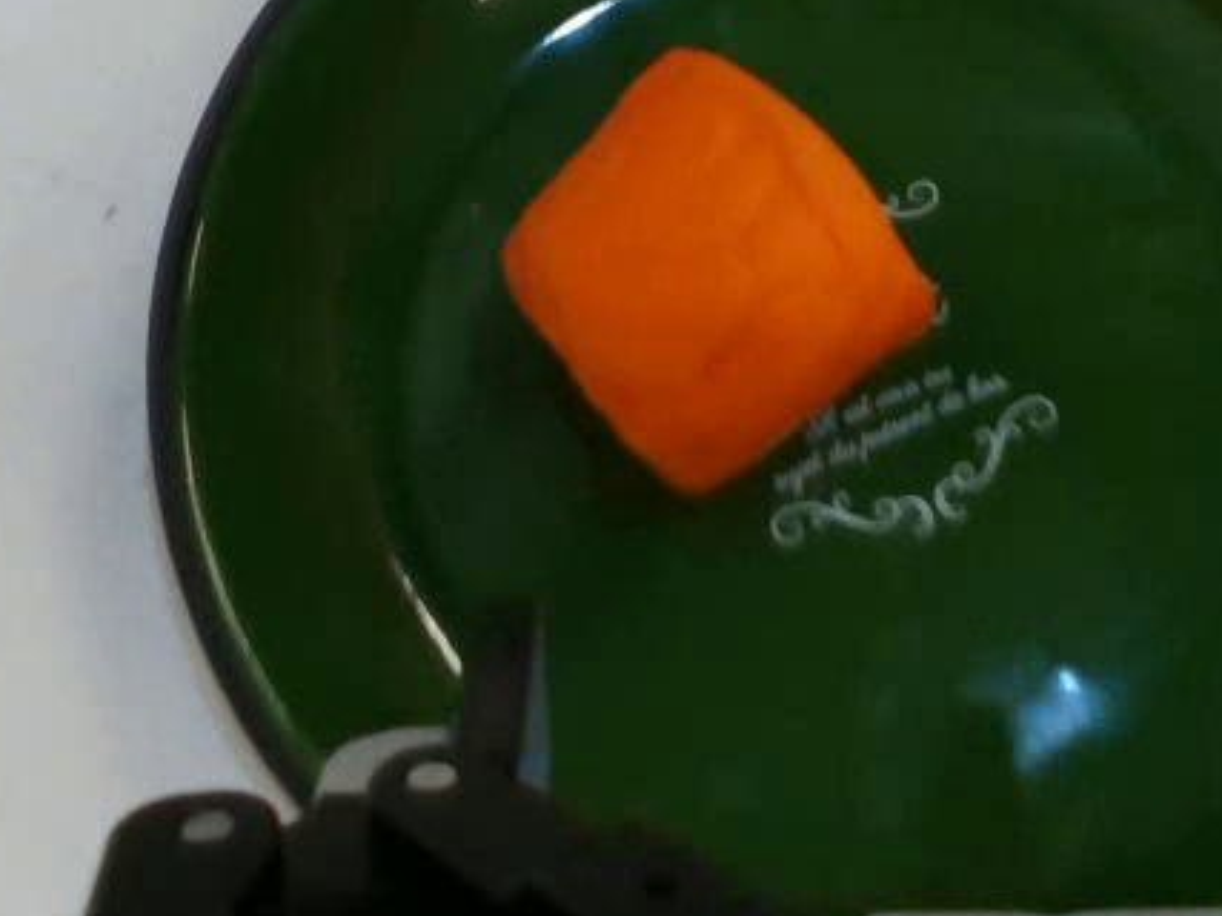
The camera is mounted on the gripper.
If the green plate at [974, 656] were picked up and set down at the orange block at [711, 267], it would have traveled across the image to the left.
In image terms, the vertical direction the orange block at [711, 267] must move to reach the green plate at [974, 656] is down.
